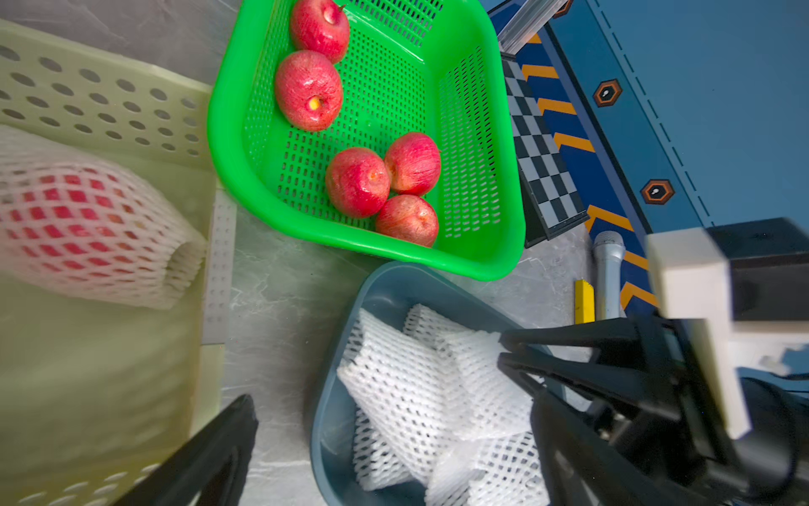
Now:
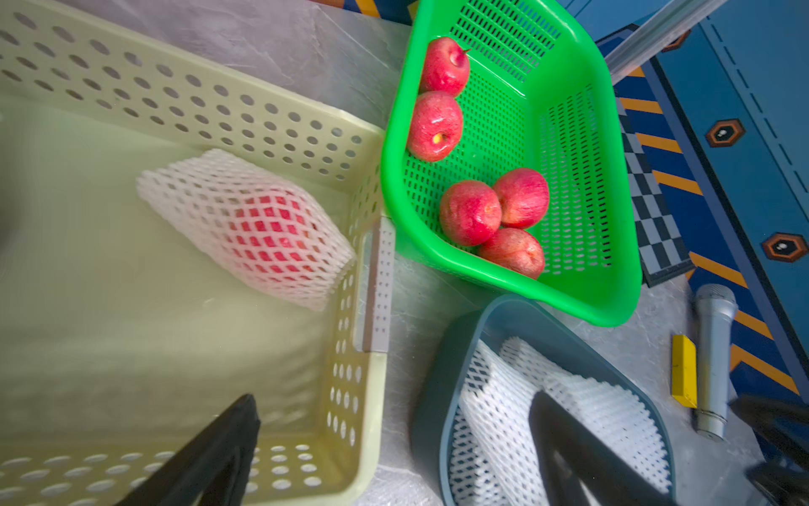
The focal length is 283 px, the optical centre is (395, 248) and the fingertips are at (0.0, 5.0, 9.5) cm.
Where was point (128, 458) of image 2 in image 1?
out of view
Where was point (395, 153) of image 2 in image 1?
[226, 115]
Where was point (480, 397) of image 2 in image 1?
[353, 370]
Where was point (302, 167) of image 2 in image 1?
[138, 143]
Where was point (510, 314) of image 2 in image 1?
[406, 281]
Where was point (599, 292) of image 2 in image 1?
[488, 248]
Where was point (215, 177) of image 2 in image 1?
out of view
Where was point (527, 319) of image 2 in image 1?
[422, 284]
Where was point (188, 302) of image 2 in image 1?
out of view
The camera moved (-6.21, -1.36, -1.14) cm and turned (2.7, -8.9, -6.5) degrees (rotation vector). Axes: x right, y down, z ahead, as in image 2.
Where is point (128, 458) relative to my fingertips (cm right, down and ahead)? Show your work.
Match in image 1: out of view, so can't triangulate
Depth by eye ≈ 15.2 cm
Right of the camera ≈ -14.3 cm
Down from the camera ≈ 10.6 cm
From the fingertips = (right, down, depth) − fingertips = (-14.3, 10.6, 15.2) − (0.0, 5.0, 9.5) = (-14.3, 5.6, 5.7) cm
Between the fingers? no
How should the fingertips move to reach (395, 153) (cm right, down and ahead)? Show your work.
Match in image 1: (226, 115)
Lens distortion: small
Without the rotation = (226, 115) rotated by (-2.7, 8.9, 6.5) degrees = (297, 125)
Disparity in x = 297 − 395 = -98 px
Pixels from centre = 297 − 395 = -98 px
Depth = (focal length × move right − pixels from centre × move ahead) / disparity = (283 × (-6.21) − (-98) × (-1.14)) / (-98) = (-1757.43 − 111.72) / (-98) = -1869.15 / (-98) = 19.1 cm
Right of the camera ≈ 0.0 cm
Down from the camera ≈ -6.0 cm
From the fingertips = (right, down, depth) − fingertips = (0.0, -6.0, 19.1) − (0.0, 5.0, 9.5) = (0.0, -11.0, 9.6) cm
Between the fingers? no
